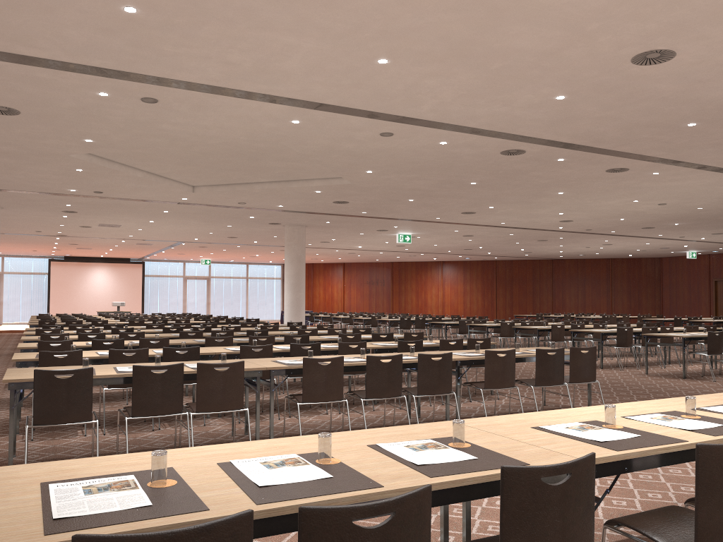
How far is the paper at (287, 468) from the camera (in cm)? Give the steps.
Endpoints: (230, 461), (331, 476)
Actual span ~ 39.4 cm
Span in pixels = sqrt((331 - 230)**2 + (476 - 461)**2) = 102 px
Focal length ~ 630 px
Distance from the camera = focal length * actual span / span in pixels = 630 * 39.4 / 102 = 243.4 cm
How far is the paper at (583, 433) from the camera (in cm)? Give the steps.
Endpoints: (540, 426), (639, 435)
Actual span ~ 50.0 cm
Span in pixels = sqrt((639 - 540)**2 + (435 - 426)**2) = 99 px
Distance from the camera = focal length * actual span / span in pixels = 630 * 50.0 / 99 = 318.2 cm
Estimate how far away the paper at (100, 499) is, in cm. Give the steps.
Endpoints: (50, 504), (145, 493)
Actual span ~ 32.1 cm
Span in pixels = sqrt((145 - 50)**2 + (504 - 493)**2) = 96 px
Distance from the camera = focal length * actual span / span in pixels = 630 * 32.1 / 96 = 210.7 cm
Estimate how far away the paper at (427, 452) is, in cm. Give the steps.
Endpoints: (378, 443), (476, 458)
Actual span ~ 43.2 cm
Span in pixels = sqrt((476 - 378)**2 + (458 - 443)**2) = 99 px
Distance from the camera = focal length * actual span / span in pixels = 630 * 43.2 / 99 = 274.9 cm
